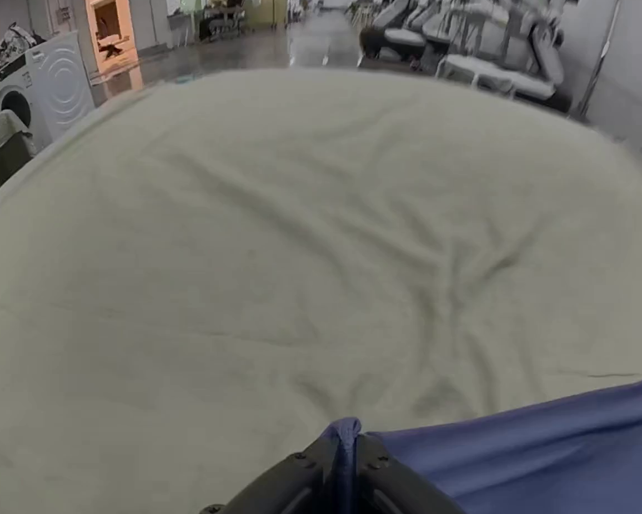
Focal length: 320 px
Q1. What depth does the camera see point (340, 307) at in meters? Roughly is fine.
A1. ~0.21 m

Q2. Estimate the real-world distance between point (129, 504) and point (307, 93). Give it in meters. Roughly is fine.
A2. ~0.63 m

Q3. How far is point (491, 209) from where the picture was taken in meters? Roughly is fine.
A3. ~0.29 m

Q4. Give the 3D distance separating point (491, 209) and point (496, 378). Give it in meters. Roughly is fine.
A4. ~0.19 m

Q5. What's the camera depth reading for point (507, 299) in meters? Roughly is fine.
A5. ~0.21 m

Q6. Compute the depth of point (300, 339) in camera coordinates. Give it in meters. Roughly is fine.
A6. ~0.19 m

